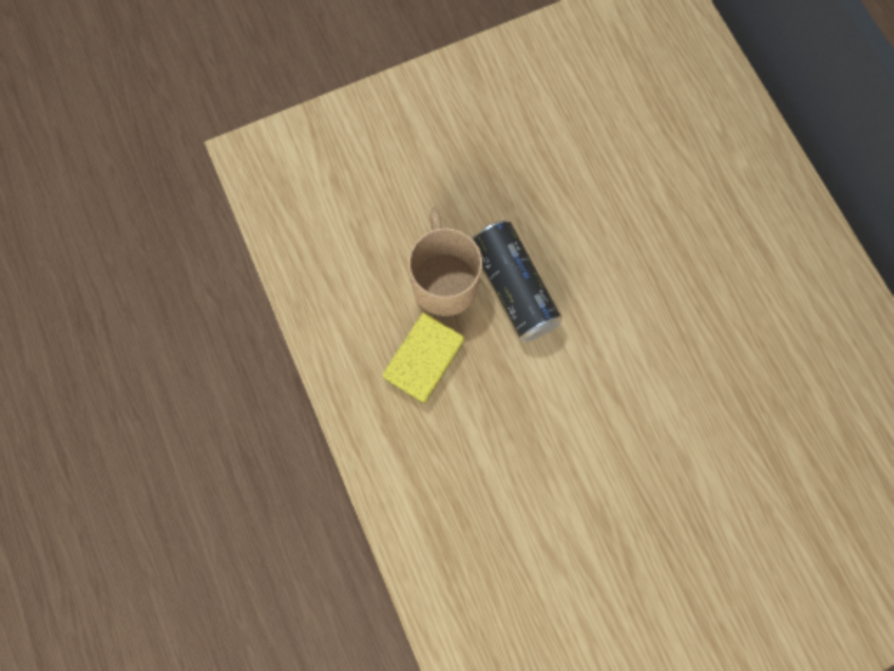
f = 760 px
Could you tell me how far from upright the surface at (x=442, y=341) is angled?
90 deg
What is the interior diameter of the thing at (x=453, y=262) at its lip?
0.075 meters
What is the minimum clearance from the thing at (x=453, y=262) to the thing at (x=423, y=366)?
0.008 meters
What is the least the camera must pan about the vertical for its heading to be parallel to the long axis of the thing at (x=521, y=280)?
26 deg
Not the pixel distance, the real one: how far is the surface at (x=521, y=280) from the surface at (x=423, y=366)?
0.143 meters
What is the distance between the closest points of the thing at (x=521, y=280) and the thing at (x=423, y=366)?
0.056 meters
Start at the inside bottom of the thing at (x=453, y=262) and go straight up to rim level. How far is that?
0.075 meters
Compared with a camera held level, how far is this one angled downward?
76 deg
